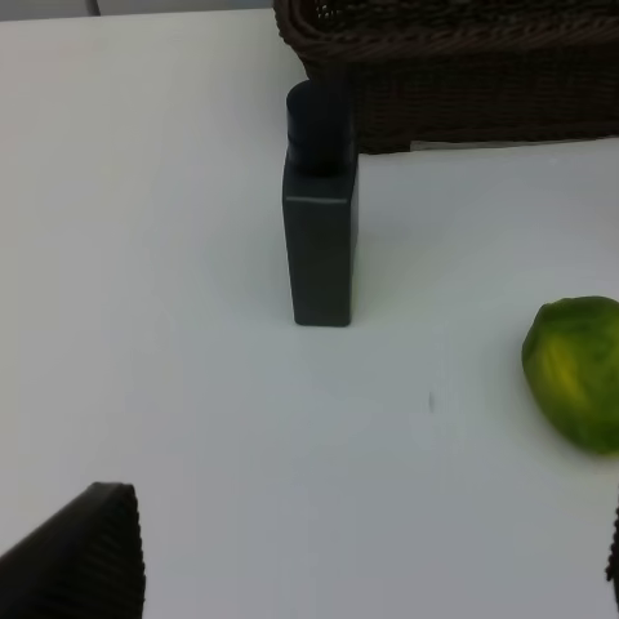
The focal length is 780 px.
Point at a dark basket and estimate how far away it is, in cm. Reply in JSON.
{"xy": [435, 70], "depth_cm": 48.1}
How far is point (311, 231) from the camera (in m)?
0.380
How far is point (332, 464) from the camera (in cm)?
40.2
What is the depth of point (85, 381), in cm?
43.7
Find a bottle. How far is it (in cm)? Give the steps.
Position in the image: (320, 160)
Opposite edges: (283, 203), (356, 203)
Size in pixels = 356 - 283 = 73 px
Real size ~ 3.4 cm
Distance = focal length * real size / size in pixels = 780 * 3.4 / 73 = 36.3 cm
